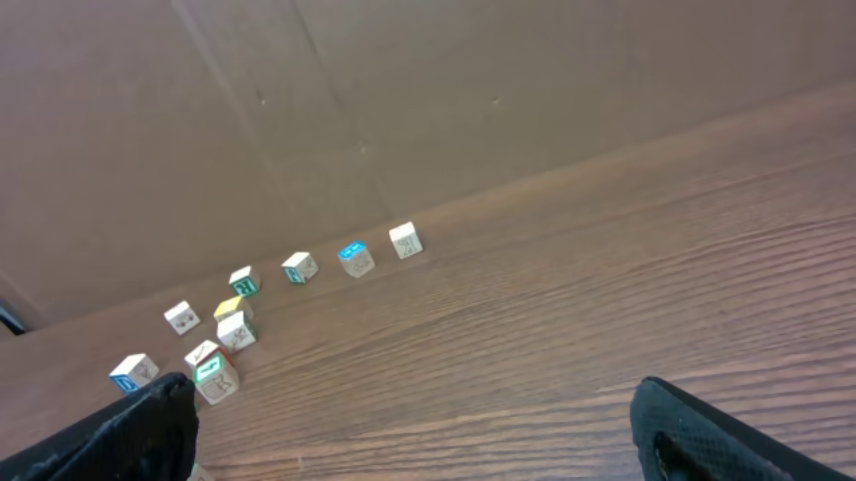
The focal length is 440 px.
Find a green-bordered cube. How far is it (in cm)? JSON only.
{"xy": [216, 374], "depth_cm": 40.9}
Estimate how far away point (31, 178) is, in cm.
70.0
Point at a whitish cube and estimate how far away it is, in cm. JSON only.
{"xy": [135, 373], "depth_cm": 48.2}
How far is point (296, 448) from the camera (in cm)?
33.0
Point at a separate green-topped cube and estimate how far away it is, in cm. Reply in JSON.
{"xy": [245, 281], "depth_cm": 58.7}
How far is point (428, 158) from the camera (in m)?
0.598
